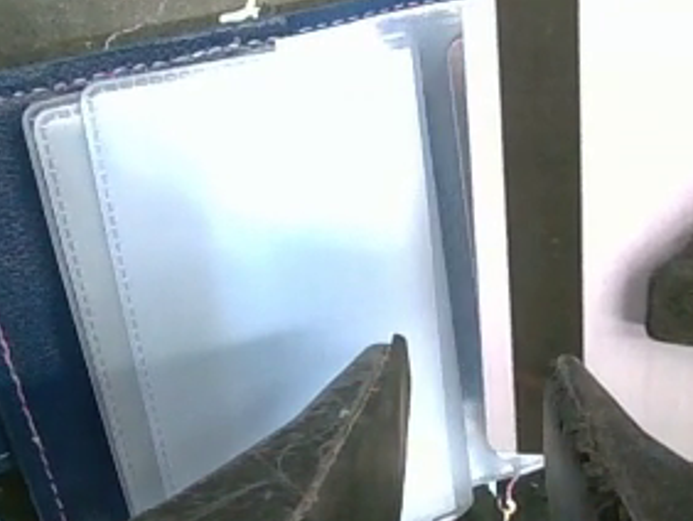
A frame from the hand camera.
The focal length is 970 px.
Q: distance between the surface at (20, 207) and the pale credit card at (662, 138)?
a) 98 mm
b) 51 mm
a
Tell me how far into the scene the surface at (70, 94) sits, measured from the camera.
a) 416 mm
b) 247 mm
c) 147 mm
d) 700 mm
c
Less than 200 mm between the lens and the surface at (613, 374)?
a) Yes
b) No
a
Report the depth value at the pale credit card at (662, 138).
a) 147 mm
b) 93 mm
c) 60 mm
a
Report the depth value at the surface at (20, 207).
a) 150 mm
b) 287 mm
a
